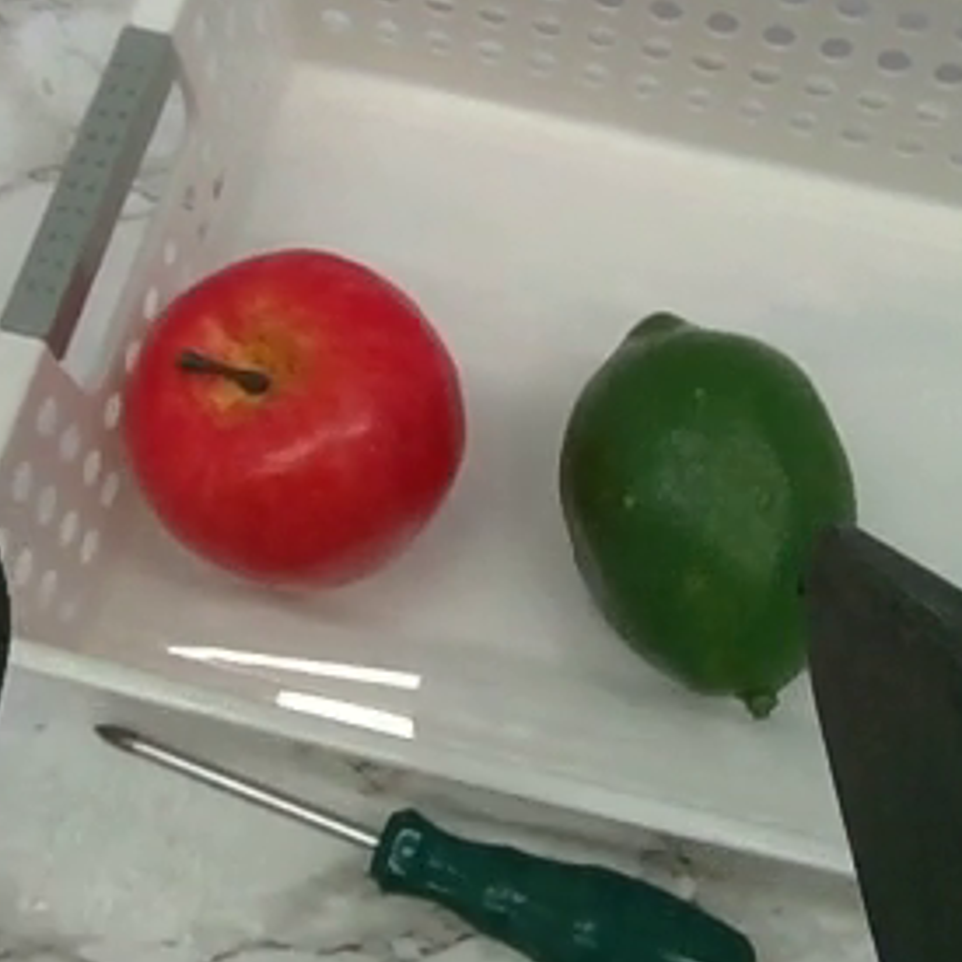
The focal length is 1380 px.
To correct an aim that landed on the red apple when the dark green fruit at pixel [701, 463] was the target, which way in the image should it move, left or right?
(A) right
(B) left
(A)
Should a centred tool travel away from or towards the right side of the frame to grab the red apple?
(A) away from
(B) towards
(A)
